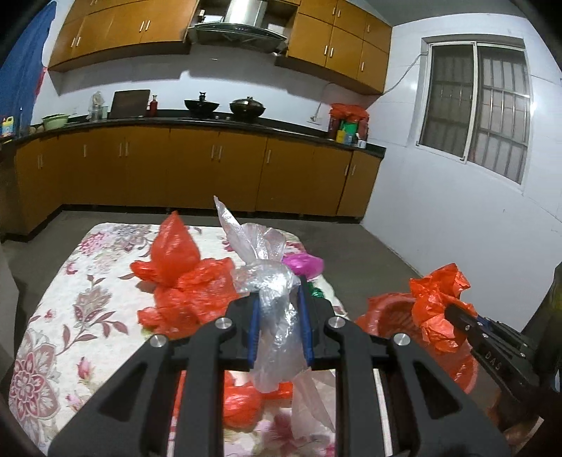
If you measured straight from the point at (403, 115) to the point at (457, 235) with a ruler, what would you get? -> Approx. 120 centimetres
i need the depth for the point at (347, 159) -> Approx. 184 centimetres
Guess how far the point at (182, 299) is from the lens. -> Approx. 23 centimetres
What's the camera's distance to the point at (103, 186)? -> Approx. 131 centimetres
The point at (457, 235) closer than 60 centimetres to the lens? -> No
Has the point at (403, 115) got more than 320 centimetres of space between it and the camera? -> No
